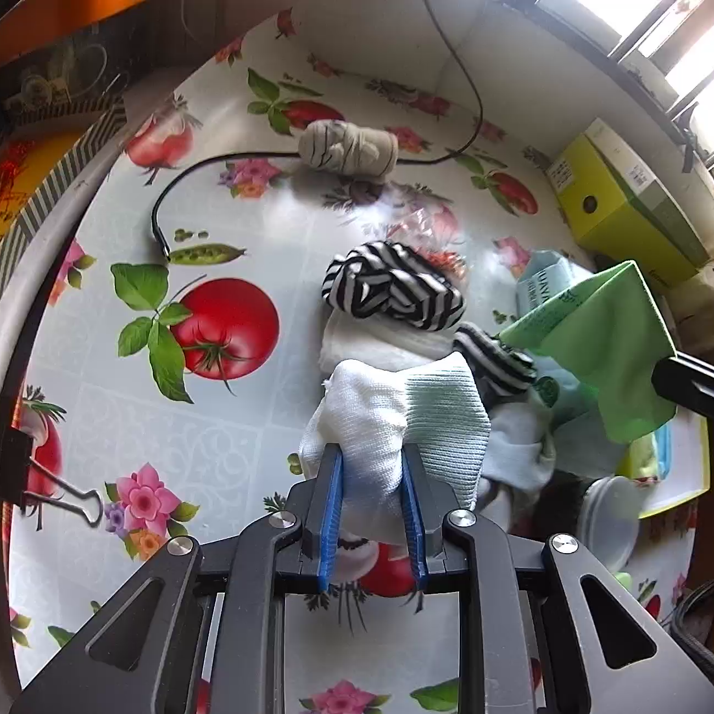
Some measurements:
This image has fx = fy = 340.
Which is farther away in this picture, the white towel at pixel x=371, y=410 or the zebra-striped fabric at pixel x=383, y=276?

the zebra-striped fabric

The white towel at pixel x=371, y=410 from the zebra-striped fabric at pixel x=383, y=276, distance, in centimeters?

9.3 cm

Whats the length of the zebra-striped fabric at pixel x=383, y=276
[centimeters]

8.3 cm

